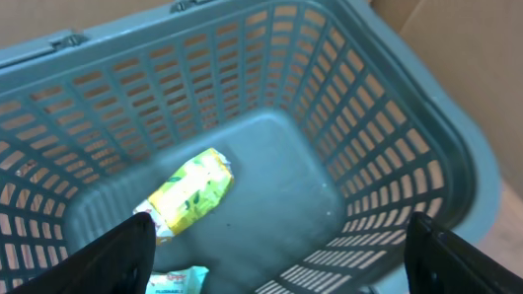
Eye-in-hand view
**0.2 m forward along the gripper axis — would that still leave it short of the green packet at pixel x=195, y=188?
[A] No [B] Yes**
[B] Yes

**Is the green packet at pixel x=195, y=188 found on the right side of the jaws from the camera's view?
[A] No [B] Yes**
[A] No

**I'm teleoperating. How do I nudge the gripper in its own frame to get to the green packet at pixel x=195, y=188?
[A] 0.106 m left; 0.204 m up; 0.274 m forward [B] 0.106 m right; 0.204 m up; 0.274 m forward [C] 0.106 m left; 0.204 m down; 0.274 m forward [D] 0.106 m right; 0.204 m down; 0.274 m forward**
[C] 0.106 m left; 0.204 m down; 0.274 m forward

